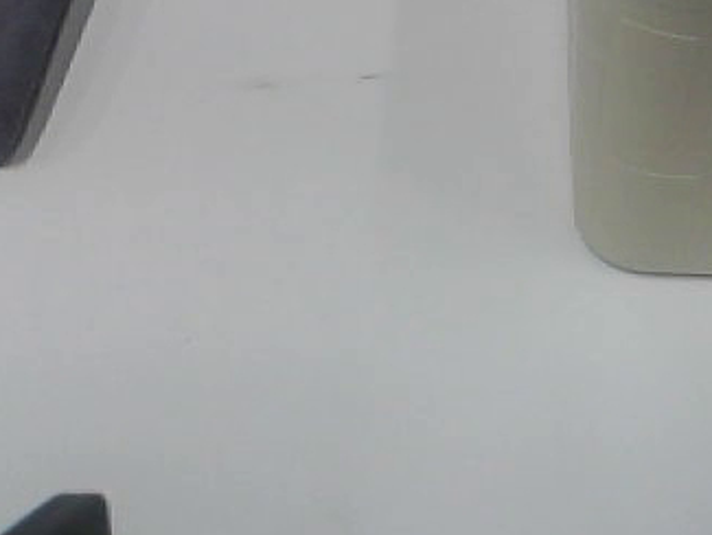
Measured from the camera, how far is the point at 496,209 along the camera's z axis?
1.598ft

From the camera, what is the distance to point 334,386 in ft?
1.420

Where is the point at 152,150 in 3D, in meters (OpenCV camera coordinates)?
(-0.095, -0.055, 0.527)

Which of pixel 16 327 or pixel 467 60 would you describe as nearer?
pixel 16 327

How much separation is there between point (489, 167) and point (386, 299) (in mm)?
90

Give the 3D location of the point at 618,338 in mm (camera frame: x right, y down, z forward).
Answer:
(106, 29, 437)

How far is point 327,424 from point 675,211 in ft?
0.518

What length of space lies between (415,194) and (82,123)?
0.168 m

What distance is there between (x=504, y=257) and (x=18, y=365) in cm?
20.3

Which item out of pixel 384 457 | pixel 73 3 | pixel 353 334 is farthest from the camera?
pixel 73 3

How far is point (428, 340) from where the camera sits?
1.454 ft

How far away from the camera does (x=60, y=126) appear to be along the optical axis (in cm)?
54.3

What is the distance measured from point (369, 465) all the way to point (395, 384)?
0.121ft

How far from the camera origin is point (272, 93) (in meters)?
0.548

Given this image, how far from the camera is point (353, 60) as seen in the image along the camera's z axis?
0.562 metres

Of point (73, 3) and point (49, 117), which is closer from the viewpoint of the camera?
point (49, 117)

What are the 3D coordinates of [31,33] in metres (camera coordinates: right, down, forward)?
(-0.158, -0.114, 0.556)

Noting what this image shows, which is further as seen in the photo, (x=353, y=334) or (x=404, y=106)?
(x=404, y=106)

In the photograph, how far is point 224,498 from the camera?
40.5 cm

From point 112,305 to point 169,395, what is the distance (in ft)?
0.179

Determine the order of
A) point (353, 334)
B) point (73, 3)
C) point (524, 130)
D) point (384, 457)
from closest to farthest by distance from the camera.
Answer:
point (384, 457), point (353, 334), point (524, 130), point (73, 3)

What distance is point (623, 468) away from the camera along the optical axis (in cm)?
39.9

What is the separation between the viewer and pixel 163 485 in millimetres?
410
